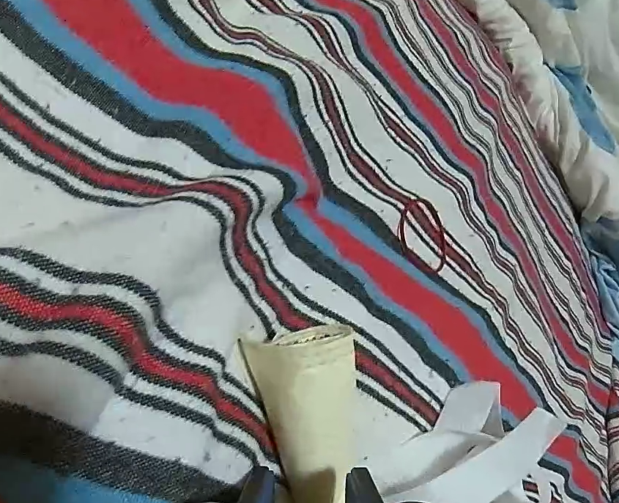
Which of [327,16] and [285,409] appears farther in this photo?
[327,16]

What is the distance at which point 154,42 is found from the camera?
0.169m

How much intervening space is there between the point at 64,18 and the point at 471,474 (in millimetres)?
219

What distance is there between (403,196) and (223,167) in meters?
0.140

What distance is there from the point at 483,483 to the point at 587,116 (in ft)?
2.157

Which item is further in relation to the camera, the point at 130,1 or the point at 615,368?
the point at 615,368

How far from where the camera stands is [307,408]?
0.154m

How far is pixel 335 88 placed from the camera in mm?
263

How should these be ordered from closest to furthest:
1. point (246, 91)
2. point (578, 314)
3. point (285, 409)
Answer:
point (285, 409), point (246, 91), point (578, 314)

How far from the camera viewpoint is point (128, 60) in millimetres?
156

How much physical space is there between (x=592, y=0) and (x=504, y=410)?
2.153ft

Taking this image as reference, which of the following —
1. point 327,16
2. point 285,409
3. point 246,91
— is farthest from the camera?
point 327,16

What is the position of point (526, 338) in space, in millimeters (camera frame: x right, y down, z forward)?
(164, 61, 386)

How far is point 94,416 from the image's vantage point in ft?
0.338

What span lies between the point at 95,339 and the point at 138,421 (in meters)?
0.021

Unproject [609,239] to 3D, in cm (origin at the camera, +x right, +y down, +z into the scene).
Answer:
(43.3, -3.3, 71.2)

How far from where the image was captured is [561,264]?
591mm

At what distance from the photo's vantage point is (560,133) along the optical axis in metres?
0.689

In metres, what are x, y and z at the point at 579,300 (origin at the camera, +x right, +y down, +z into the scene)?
(0.329, 0.050, 0.610)

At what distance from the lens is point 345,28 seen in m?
0.294

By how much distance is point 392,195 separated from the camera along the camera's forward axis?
0.924ft

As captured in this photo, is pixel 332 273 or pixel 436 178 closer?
pixel 332 273

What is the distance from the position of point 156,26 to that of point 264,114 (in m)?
0.053
